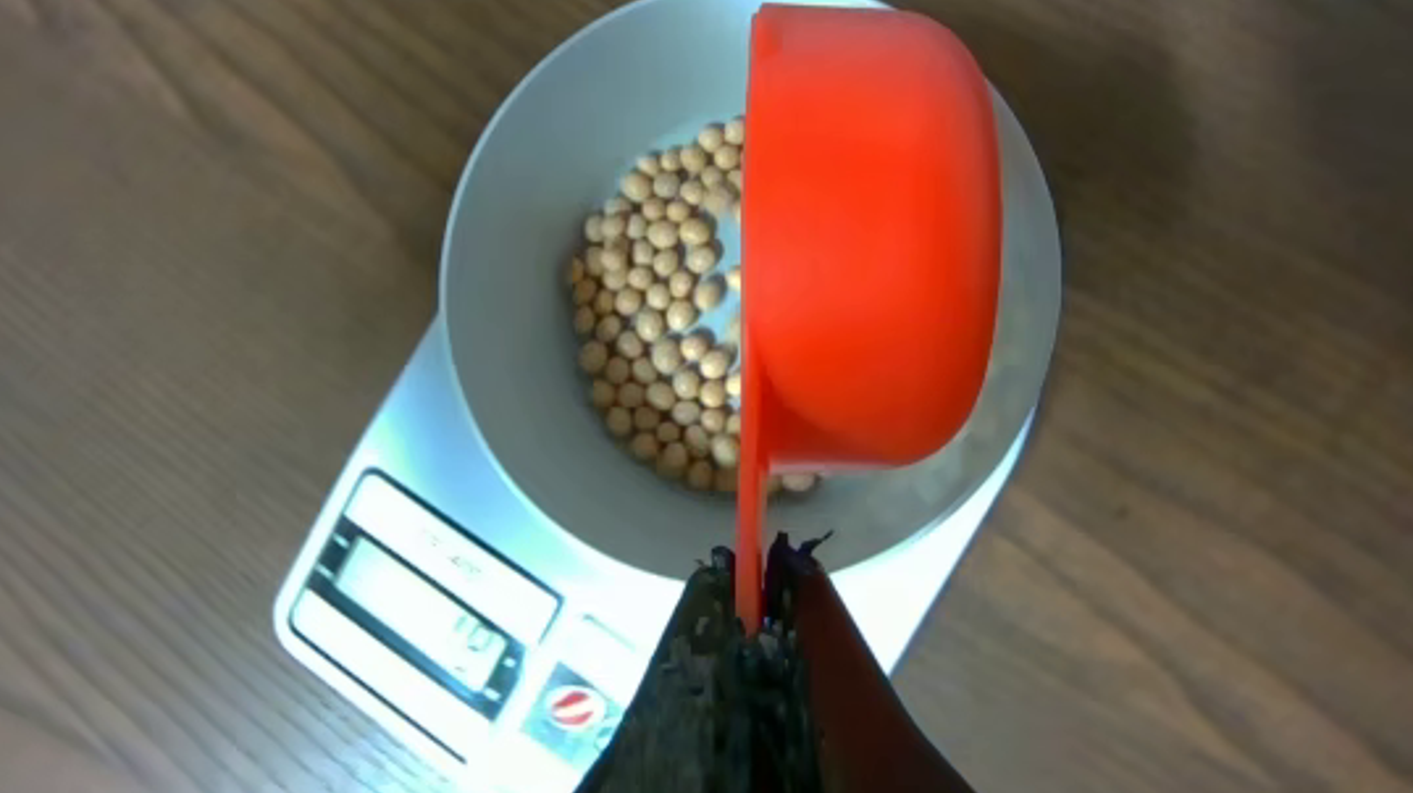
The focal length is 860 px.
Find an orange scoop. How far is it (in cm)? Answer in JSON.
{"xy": [873, 216], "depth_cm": 8.9}
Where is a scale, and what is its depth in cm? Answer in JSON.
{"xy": [458, 613], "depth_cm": 23.1}
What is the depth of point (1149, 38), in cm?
24.1
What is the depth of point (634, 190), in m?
0.21
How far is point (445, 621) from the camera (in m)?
0.23
